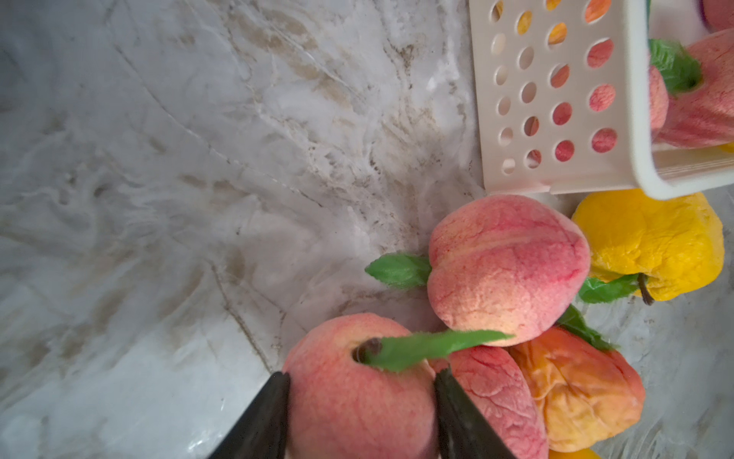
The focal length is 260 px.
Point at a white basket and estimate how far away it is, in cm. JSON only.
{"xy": [630, 166], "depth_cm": 8.6}
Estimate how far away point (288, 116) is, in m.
0.125
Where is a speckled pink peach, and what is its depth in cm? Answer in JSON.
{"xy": [360, 412], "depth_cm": 7.1}
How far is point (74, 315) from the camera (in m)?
0.103
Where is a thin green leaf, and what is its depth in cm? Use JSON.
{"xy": [398, 270], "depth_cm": 14.3}
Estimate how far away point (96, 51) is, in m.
0.101
